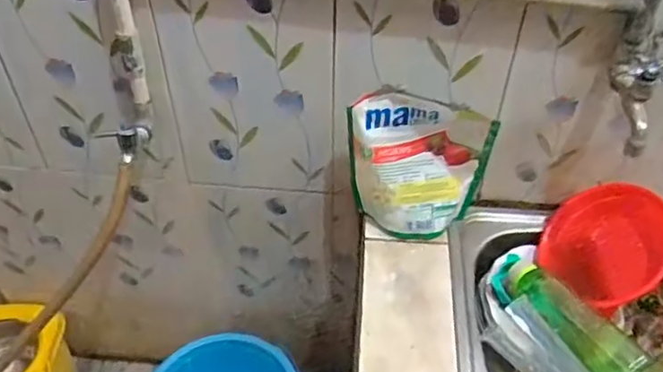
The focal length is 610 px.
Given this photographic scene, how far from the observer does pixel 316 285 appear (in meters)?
1.22

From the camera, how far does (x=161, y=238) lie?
1.15m

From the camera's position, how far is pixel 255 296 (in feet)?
4.21

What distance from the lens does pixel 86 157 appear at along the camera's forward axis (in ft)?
3.40

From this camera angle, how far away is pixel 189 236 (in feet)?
3.73

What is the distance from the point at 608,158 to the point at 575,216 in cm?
10.8

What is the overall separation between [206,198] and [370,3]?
47.0 centimetres

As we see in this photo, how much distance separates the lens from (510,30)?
77.6 centimetres

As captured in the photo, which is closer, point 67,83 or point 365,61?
point 365,61

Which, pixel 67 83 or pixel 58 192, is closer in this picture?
pixel 67 83

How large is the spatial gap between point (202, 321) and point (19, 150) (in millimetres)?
537

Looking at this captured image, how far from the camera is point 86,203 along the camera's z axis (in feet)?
3.69

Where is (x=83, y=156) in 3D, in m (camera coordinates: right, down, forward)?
(-0.417, -0.050, 1.036)

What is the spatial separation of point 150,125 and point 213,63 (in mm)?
146

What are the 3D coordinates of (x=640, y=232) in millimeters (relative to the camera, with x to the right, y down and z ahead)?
(449, 68, 867)

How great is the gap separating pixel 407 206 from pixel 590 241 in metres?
0.30

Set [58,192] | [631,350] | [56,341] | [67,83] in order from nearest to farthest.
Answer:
[631,350], [67,83], [58,192], [56,341]

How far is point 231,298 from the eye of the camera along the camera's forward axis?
130.0 centimetres

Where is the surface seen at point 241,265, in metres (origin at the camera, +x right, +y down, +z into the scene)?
(-0.178, 0.158, 1.212)

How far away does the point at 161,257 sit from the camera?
1.19 metres

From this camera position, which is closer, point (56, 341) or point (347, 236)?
point (347, 236)

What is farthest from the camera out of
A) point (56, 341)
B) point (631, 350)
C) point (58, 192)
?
point (56, 341)

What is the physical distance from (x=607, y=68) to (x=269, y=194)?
0.56 m
